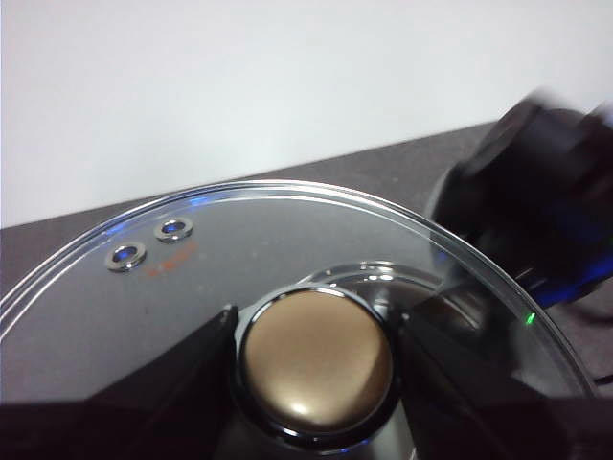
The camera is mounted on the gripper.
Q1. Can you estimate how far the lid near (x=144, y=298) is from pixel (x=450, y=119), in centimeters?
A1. Just about 92.6 cm.

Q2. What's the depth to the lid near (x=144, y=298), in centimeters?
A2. About 16.2 cm from the camera.

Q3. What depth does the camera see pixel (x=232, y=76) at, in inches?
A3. About 28.5 in.

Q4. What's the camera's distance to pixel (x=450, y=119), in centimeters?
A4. Maybe 96.8 cm.

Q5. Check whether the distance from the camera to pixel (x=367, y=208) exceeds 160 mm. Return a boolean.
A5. True

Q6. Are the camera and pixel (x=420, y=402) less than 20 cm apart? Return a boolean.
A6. True

